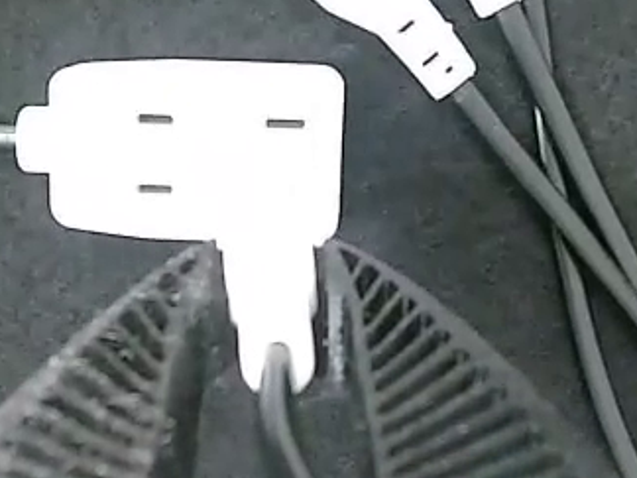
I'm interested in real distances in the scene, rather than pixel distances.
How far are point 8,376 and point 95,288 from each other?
0.024m

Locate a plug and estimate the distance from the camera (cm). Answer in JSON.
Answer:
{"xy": [270, 331], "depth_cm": 12.6}

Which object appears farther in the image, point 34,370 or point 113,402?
point 34,370

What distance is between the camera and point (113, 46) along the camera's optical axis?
0.162 meters

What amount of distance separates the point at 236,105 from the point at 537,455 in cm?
6.7

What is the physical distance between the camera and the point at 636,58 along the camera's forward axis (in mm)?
165

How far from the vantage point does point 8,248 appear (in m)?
0.169

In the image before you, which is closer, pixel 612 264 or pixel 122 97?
pixel 122 97

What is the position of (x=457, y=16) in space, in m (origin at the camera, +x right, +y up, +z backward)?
(0.026, 0.041, -0.162)

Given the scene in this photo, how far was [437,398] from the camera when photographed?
0.326ft

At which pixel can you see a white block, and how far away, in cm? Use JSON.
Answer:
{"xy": [189, 146], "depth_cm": 13.4}

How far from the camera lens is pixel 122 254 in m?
0.170

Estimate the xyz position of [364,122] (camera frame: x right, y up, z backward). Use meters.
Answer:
(0.009, 0.022, -0.166)

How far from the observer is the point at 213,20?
16.1 centimetres

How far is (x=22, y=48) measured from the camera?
162 mm

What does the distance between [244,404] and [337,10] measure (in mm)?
77

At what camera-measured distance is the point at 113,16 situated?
0.161 m

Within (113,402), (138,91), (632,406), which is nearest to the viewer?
(113,402)

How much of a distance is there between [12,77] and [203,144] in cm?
5.1
